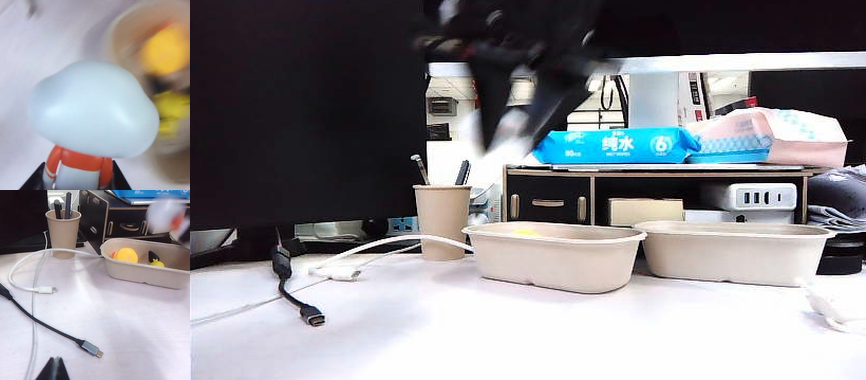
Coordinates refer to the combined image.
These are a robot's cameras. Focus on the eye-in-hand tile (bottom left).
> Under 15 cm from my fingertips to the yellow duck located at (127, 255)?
No.
